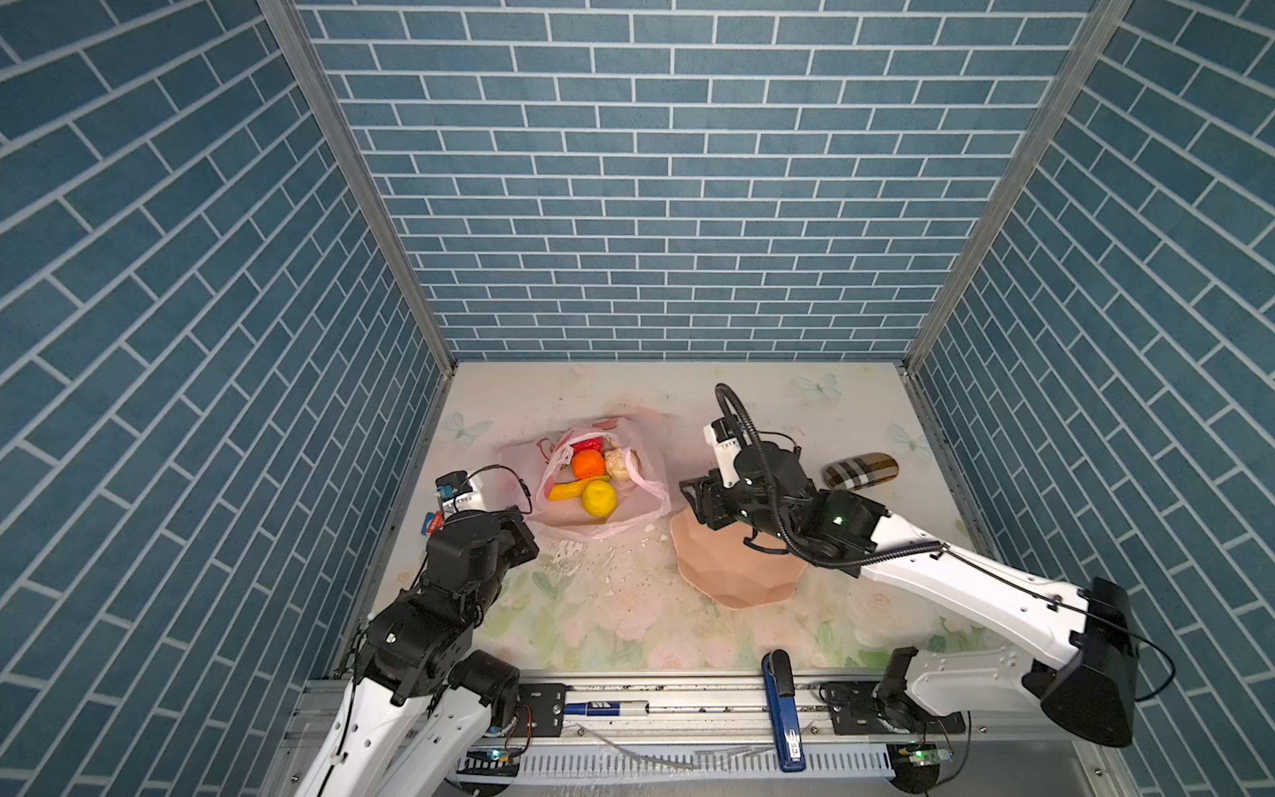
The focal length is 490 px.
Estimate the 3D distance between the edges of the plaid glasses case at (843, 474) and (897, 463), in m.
0.129
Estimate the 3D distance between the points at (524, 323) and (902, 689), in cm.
102.1
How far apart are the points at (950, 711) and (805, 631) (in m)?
0.252
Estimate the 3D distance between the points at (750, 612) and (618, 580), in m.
0.239
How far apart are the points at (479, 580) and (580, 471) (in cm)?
46.9
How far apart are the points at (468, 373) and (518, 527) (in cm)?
72.6
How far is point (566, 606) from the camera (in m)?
0.857
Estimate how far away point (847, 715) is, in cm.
74.7
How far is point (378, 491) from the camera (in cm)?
97.9
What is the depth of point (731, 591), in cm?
85.1
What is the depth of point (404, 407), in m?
1.080
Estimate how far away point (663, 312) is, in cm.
114.9
